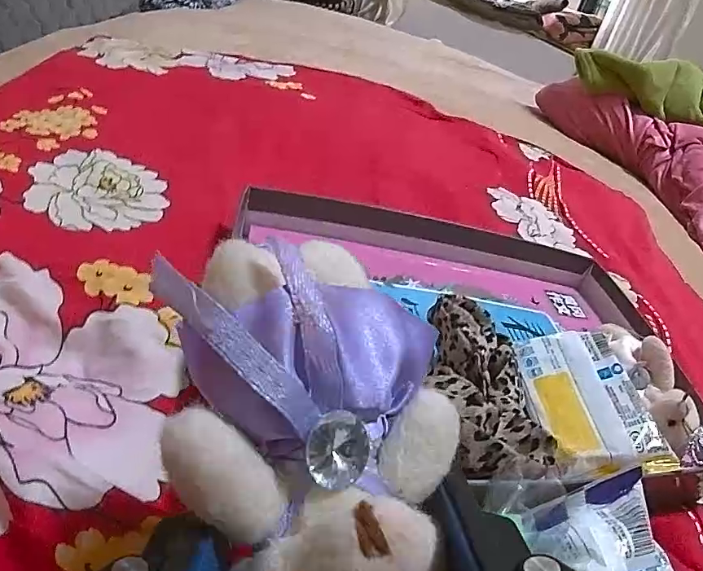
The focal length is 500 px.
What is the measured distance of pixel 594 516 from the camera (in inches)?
6.94

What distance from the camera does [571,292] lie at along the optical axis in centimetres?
40.8

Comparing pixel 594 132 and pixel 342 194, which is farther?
pixel 594 132

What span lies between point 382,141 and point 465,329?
1.160 ft

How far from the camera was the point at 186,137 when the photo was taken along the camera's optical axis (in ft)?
1.367

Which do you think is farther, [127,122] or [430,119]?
[430,119]

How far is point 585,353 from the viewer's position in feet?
0.903

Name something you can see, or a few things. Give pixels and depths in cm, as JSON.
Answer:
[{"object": "shallow brown box", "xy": [426, 230], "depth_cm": 37.6}, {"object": "purple satin dress", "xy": [375, 344], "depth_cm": 10.1}]

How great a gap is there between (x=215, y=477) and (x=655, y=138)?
45.56 inches

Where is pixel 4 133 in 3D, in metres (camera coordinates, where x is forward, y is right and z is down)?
(0.330, -0.284, -0.136)

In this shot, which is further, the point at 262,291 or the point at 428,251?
the point at 428,251

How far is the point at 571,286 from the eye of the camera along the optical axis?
0.418 metres

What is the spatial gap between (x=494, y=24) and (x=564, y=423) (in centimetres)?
296.5

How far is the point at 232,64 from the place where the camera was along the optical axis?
60.7 centimetres

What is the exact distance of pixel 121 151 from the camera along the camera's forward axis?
364 millimetres

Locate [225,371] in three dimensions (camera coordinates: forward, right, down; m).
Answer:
(0.093, -0.024, 0.016)

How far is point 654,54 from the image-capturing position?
252.5 cm

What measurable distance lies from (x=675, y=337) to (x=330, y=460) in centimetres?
45.0
